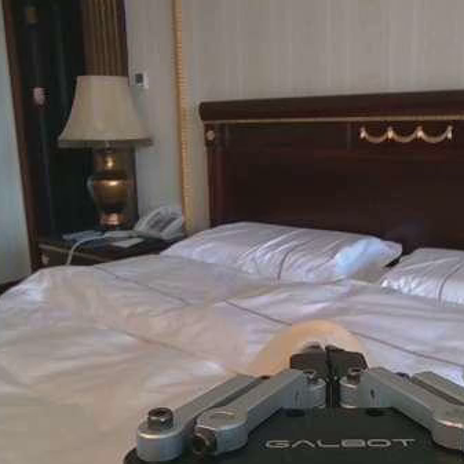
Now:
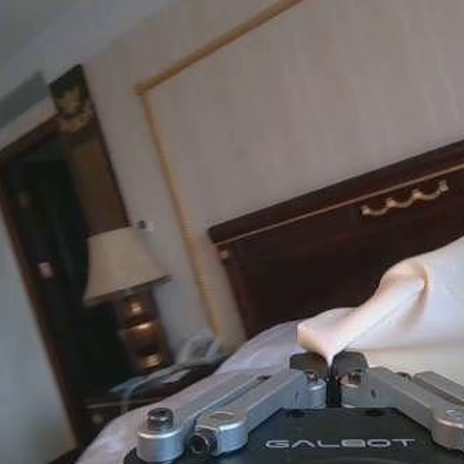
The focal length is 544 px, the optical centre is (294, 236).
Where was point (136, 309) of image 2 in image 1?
[110, 163]
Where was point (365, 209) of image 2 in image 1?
[363, 132]
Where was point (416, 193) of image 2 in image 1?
[419, 131]
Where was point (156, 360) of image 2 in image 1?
[116, 219]
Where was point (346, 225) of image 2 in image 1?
[339, 142]
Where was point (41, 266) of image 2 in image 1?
[36, 91]
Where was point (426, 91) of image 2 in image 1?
out of view
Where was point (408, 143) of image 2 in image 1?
[429, 74]
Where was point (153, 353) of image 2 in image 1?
[116, 212]
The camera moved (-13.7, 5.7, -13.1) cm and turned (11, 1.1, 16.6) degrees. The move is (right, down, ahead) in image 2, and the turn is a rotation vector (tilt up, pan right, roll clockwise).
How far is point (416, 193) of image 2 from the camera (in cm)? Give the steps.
Match in image 1: (419, 131)
Lens distortion: small
With the camera's turn undone = (419, 131) rotated by (-11, -1.1, -16.6) degrees = (386, 207)
Parallax in x = 386 - 416 = -30 px
Pixels from centre = 386 - 294 = 92 px
Depth = (focal length * move right - pixels from centre * move ahead) / parallax = (544 * (-13.7) - 92 * (-13.1)) / (-30) = (-7452.8 - (-1205.2)) / (-30) = -6247.6 / (-30) = 208.3 cm
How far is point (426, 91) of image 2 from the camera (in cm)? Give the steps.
Match in image 1: out of view, so can't triangulate
Depth ≈ 202.2 cm
